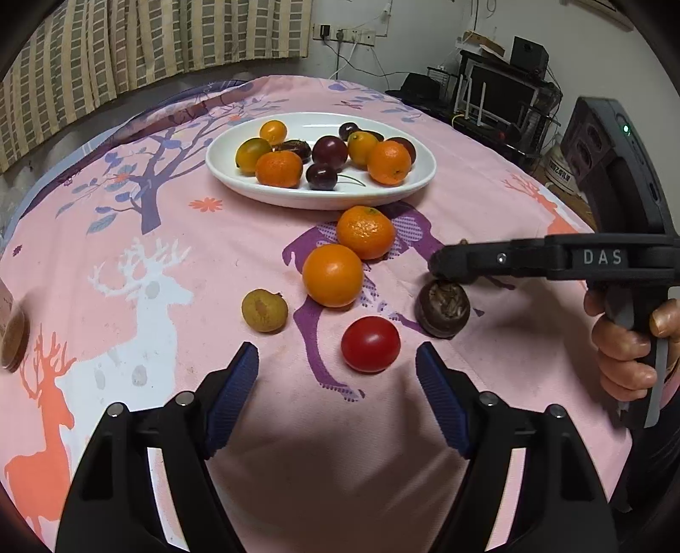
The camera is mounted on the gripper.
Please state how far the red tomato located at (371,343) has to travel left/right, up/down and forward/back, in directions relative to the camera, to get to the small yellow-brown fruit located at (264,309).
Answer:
5.6 centimetres to the left, 1.5 centimetres up and 1.3 centimetres forward.
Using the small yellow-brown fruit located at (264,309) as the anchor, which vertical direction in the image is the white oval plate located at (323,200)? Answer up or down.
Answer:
Up.
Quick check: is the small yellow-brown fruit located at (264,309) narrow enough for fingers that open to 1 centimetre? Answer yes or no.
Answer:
No.
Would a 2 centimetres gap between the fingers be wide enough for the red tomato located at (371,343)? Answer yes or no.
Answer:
No.
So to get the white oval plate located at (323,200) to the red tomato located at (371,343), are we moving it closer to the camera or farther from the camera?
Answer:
Closer.
